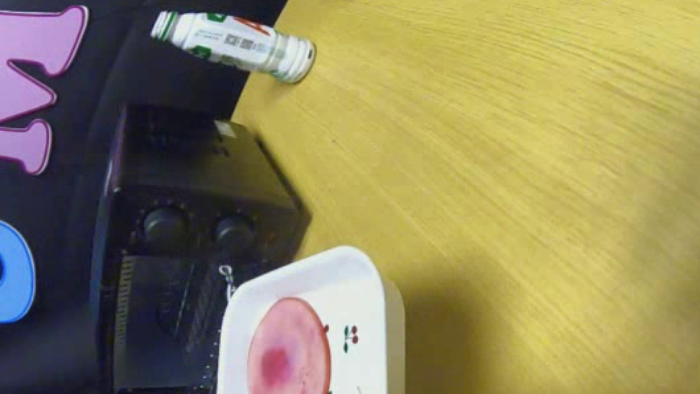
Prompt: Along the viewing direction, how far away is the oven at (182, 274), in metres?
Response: ~0.391 m

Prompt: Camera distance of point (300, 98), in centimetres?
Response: ~50.3 cm

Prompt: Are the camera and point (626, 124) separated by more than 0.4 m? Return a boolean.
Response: False

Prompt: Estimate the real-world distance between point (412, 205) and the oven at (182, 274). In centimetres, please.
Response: ~23.4 cm

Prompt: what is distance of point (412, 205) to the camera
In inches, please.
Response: ~12.2 in

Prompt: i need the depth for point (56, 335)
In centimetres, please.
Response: ~80.4 cm

